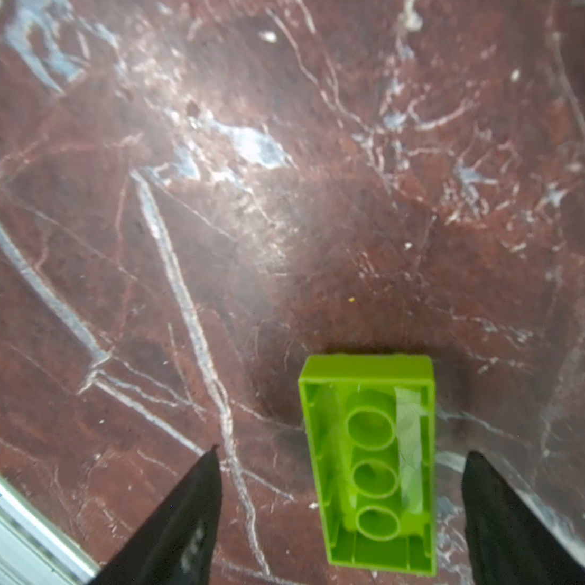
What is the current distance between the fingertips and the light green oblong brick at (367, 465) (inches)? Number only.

0.3

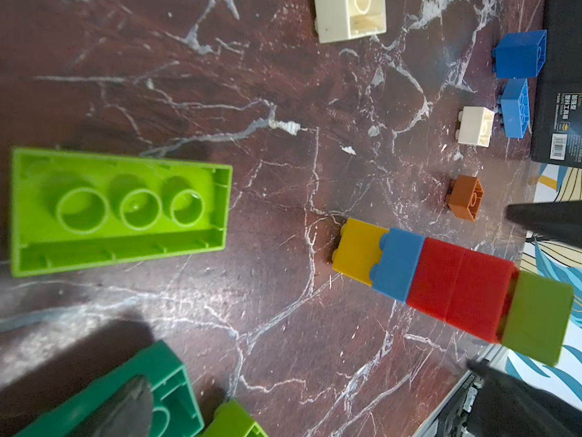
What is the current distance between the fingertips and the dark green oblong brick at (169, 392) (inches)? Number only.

2.3

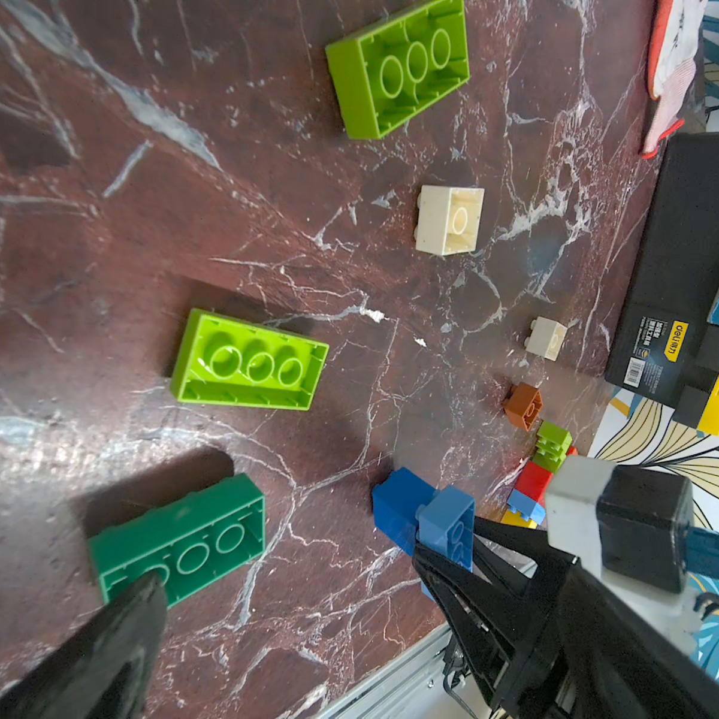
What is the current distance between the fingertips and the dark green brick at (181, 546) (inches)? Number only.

4.0

